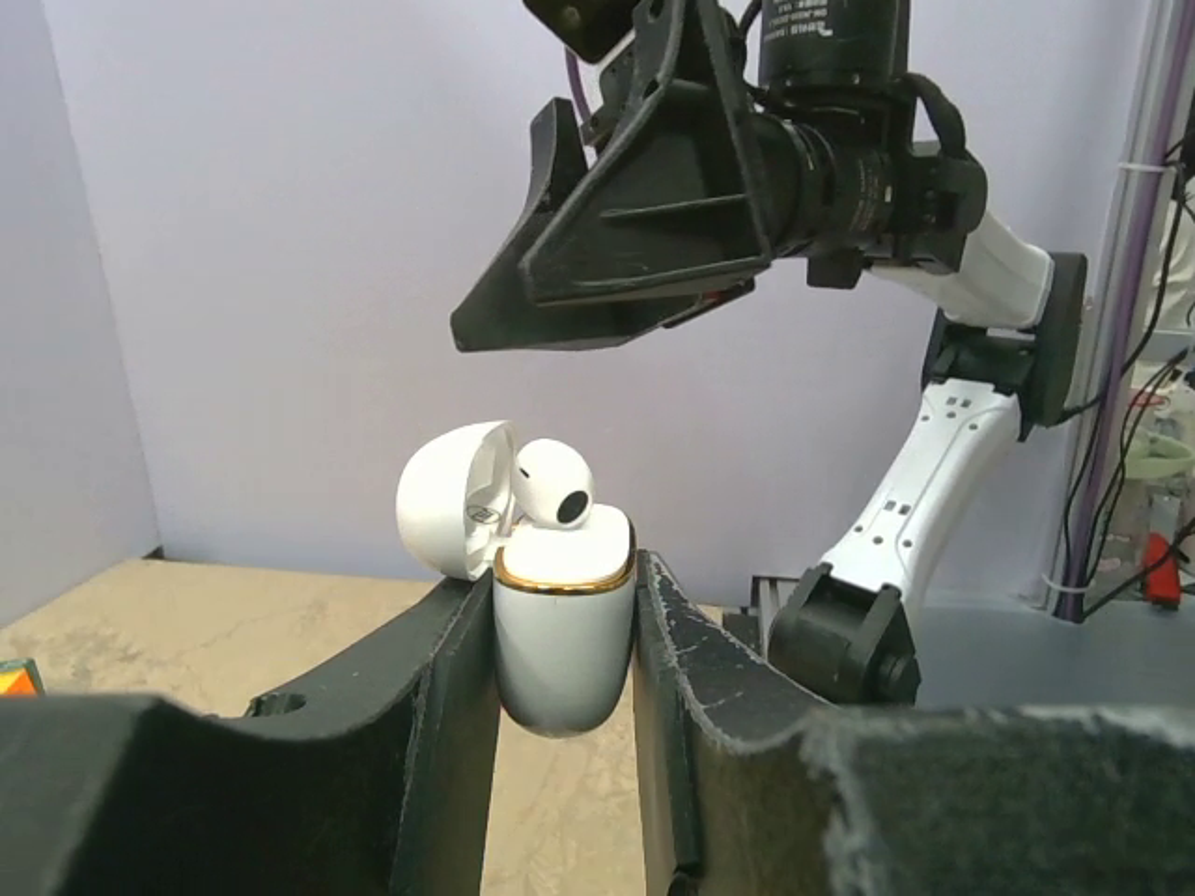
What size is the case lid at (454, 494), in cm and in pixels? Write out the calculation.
Real size ≈ 2.3 cm
Opposite edges: (450, 574), (458, 429)
Size in pixels = √((458 - 450)² + (574 - 429)²) = 145 px
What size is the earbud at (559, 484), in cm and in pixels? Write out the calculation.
Real size ≈ 1.3 cm
Opposite edges: (514, 484), (592, 484)
Size in pixels = 592 - 514 = 78 px
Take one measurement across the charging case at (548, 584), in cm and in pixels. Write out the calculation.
Real size ≈ 4.9 cm
Opposite edges: (454, 431), (618, 698)
Size in pixels = √((618 - 454)² + (698 - 431)²) = 313 px
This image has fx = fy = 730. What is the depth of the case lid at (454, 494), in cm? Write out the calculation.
Distance = focal length · real size / size in pixels = 730 · 2.3 / 145 = 11.6 cm
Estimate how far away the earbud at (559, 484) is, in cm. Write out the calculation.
Distance = focal length · real size / size in pixels = 730 · 1.3 / 78 = 12.2 cm
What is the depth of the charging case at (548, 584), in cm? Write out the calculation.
Distance = focal length · real size / size in pixels = 730 · 4.9 / 313 = 11.4 cm
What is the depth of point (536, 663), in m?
0.108
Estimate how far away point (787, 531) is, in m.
0.769
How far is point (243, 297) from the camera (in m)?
0.791
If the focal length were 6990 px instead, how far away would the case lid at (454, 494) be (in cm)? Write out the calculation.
Distance = focal length · real size / size in pixels = 6990 · 2.3 / 145 = 110.9 cm
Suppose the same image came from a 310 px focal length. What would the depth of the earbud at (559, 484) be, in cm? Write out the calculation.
Distance = focal length · real size / size in pixels = 310 · 1.3 / 78 = 5.2 cm
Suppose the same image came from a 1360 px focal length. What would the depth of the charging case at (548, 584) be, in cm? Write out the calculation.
Distance = focal length · real size / size in pixels = 1360 · 4.9 / 313 = 21.3 cm
